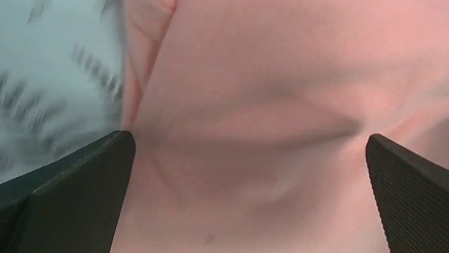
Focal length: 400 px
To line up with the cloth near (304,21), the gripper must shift right.
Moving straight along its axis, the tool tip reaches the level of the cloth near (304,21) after 1.1 in.
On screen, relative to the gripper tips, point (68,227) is lower.
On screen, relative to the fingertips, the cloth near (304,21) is higher.
